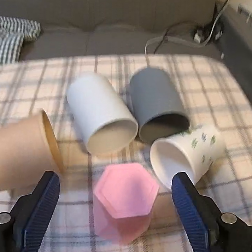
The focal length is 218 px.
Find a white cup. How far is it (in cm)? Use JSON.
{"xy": [100, 115], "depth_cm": 25.6}
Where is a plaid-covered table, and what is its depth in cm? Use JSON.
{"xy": [229, 97], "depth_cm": 38.3}
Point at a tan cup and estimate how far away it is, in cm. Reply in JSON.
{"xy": [15, 155], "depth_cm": 20.8}
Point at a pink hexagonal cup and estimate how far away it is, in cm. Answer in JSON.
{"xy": [123, 203], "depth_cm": 16.0}
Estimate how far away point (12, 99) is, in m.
0.363
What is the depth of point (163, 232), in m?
0.229
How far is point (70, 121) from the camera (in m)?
0.335
